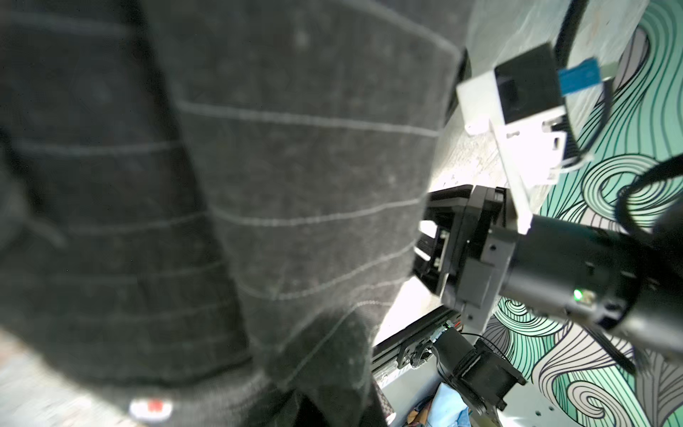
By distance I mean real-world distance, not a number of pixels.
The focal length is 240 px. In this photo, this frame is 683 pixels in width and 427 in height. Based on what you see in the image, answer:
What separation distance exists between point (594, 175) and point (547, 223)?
1.702 ft

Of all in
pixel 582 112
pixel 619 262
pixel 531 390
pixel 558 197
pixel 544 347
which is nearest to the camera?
pixel 619 262

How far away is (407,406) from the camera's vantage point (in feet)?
0.207

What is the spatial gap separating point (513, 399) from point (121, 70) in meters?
0.503

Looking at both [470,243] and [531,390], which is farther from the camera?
[531,390]

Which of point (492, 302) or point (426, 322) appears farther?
point (426, 322)

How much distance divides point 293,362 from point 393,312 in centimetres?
29.6

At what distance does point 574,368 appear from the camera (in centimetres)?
59.2

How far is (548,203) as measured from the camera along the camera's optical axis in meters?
0.545

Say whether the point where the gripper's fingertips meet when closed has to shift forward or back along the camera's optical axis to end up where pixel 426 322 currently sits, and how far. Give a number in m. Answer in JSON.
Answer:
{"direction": "forward", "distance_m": 0.338}

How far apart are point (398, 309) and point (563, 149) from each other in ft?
0.911

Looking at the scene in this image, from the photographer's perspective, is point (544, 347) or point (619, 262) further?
point (544, 347)

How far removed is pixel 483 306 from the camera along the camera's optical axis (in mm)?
137

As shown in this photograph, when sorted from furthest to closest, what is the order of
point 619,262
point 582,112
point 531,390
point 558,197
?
1. point 558,197
2. point 582,112
3. point 531,390
4. point 619,262

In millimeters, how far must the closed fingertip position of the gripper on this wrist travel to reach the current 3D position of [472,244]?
106

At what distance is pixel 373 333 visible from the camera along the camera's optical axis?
97 mm

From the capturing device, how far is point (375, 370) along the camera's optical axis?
0.386 m

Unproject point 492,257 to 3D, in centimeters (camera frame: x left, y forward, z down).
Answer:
(-8.4, 12.8, 1.9)

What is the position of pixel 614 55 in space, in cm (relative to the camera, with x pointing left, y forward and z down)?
(-41.0, 35.2, -22.6)

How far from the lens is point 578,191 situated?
0.503 metres

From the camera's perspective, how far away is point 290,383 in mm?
72

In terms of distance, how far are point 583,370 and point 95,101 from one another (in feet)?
2.979

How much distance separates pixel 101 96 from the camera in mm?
43

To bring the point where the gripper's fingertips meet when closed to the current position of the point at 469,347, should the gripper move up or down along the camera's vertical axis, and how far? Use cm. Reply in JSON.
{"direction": "down", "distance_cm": 16.7}

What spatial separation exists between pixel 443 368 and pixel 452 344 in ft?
0.141

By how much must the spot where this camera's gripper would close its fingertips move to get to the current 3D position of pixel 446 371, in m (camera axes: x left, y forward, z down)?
(-0.191, 0.318, 0.194)

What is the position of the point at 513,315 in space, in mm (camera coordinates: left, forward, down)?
(-505, 680, 256)
